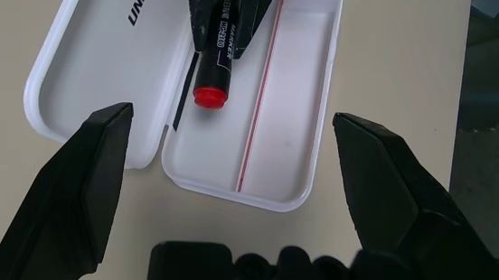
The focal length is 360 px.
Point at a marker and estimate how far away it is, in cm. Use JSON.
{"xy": [214, 70], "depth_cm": 18.5}
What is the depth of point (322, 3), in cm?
23.5
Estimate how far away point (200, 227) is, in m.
0.20
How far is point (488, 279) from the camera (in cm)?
6.1
